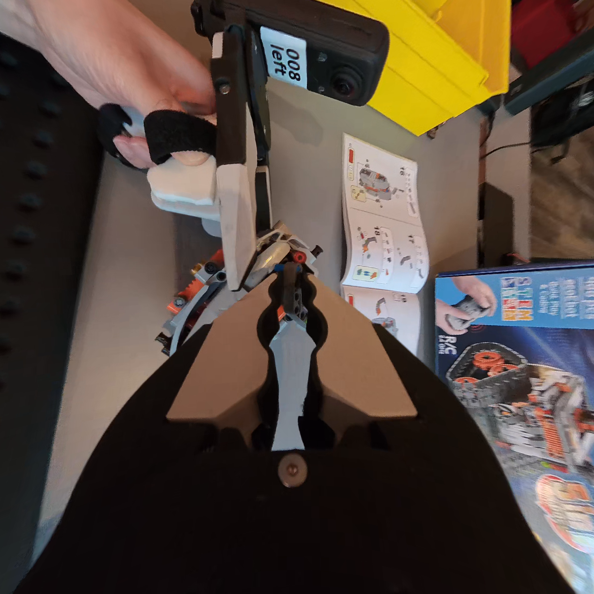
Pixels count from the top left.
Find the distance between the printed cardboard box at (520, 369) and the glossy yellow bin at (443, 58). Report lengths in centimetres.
33 centimetres

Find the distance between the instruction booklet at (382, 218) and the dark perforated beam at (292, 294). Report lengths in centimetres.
21 centimetres

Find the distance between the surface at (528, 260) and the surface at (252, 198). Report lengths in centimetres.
58 centimetres

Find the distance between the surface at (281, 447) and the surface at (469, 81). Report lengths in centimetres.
42 centimetres

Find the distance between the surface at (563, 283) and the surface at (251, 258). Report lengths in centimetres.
31 centimetres

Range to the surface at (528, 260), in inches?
19 inches

